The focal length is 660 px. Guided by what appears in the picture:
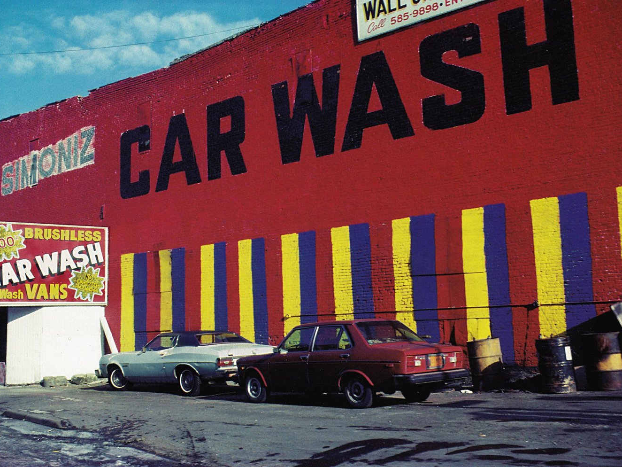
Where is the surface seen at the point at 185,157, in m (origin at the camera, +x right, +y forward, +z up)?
(-3.74, 19.58, 2.27)

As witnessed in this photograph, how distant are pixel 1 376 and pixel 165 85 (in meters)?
10.5

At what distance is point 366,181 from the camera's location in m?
15.5

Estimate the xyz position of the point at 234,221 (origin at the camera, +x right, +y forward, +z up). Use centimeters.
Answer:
(-213, 1821, 34)

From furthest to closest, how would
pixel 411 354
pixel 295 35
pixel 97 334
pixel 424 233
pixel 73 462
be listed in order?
1. pixel 97 334
2. pixel 295 35
3. pixel 424 233
4. pixel 411 354
5. pixel 73 462

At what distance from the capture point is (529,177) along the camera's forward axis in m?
13.1

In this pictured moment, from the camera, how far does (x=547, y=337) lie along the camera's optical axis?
12.6m

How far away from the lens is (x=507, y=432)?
7723mm

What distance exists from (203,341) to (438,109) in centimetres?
720

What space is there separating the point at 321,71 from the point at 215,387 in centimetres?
821

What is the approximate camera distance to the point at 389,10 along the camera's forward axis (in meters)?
15.3

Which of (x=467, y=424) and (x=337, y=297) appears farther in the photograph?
(x=337, y=297)

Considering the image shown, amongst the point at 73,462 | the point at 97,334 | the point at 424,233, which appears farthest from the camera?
the point at 97,334

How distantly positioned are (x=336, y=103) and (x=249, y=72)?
11.2 ft

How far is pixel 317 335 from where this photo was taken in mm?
11192

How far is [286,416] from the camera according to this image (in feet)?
32.5

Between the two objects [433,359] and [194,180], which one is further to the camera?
[194,180]

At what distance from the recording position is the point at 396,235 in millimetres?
14827

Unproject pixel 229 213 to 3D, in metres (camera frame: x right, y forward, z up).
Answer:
(-2.28, 18.36, 0.56)

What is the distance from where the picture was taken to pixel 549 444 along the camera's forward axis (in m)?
6.95

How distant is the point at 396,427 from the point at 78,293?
1501 centimetres

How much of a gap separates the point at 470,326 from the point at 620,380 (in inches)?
122
